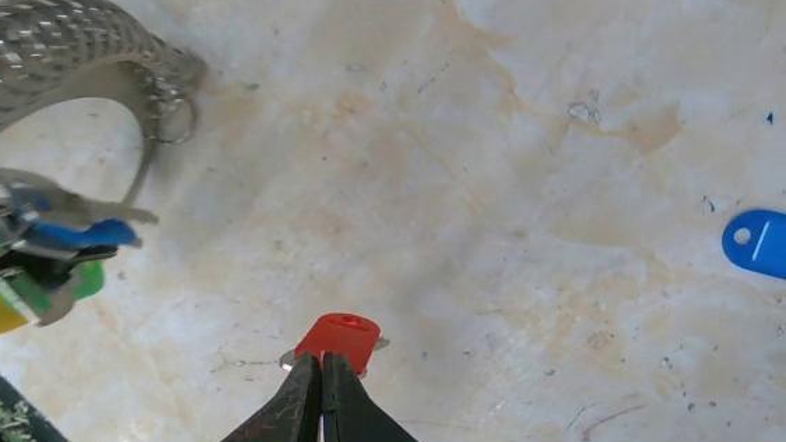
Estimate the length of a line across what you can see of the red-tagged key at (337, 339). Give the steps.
Actual span ≈ 2.2 cm
Edge pixels: (308, 332), (374, 349)
Span in the image = √((374 − 308)² + (349 − 332)²) = 68 px
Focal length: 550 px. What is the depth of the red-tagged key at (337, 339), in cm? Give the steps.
Distance = focal length × actual span / span in the image = 550 × 2.2 / 68 = 17.8 cm
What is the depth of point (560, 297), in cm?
21.3
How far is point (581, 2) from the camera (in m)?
0.19
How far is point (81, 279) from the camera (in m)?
0.17
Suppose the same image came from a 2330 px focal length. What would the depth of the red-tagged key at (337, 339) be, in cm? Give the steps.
Distance = focal length × actual span / span in the image = 2330 × 2.2 / 68 = 75.4 cm
